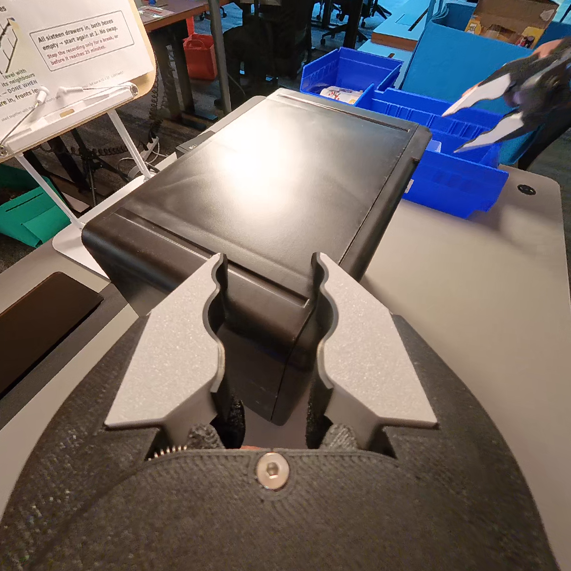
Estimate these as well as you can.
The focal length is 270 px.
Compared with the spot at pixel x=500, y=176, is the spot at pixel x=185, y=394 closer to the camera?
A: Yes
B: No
A
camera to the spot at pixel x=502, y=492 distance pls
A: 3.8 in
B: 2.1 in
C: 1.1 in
B
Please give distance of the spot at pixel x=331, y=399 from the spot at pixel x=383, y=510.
1.0 in.
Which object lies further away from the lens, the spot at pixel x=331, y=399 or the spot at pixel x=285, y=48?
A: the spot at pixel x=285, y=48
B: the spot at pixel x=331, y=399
A
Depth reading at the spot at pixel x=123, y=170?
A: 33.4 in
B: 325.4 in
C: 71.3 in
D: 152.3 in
C
